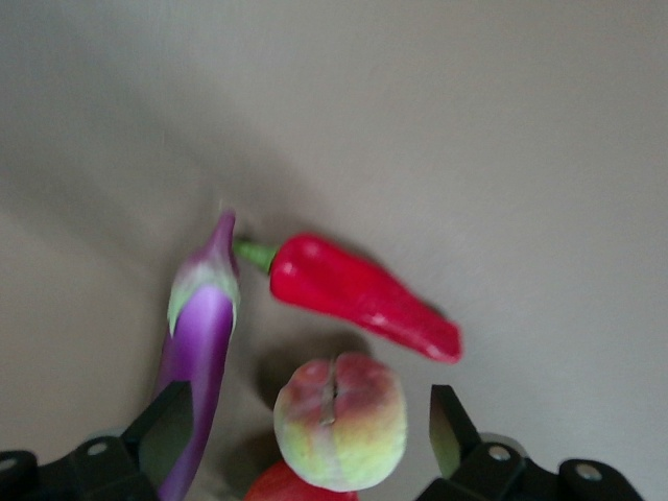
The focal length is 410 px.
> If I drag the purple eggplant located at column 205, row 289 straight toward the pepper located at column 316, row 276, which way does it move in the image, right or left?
right
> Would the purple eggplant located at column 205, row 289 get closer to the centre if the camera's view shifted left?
yes
